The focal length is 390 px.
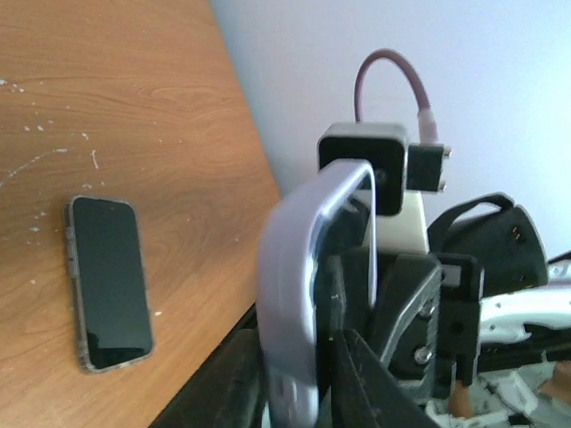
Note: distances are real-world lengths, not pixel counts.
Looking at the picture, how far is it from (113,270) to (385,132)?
279mm

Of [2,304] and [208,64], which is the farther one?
[208,64]

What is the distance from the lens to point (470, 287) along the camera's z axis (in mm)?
191

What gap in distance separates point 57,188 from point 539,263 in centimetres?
36.9

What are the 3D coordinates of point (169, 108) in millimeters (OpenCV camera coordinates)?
(-155, -140, 522)

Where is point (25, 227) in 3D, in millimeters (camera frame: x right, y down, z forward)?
(-200, 10, 302)

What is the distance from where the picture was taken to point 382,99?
2.384 feet

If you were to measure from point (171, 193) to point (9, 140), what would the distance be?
187 mm

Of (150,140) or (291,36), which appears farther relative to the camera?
(291,36)

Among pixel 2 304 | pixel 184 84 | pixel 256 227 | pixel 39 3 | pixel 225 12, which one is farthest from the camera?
pixel 225 12

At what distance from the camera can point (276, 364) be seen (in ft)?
0.27

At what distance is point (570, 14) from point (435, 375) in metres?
0.69

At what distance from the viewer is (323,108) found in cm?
76.2

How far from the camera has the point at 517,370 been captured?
0.72 meters

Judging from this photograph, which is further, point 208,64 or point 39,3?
point 208,64

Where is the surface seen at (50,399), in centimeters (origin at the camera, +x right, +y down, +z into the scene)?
(-16.9, 13.3, 28.3)

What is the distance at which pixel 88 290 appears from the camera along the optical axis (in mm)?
326

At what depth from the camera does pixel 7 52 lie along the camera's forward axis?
0.33 meters

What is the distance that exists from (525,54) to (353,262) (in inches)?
27.34

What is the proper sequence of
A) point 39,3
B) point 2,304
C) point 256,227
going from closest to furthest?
point 2,304 → point 39,3 → point 256,227

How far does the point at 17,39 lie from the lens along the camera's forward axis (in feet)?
1.12

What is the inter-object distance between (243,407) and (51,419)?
0.29 metres

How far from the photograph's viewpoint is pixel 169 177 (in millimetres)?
483
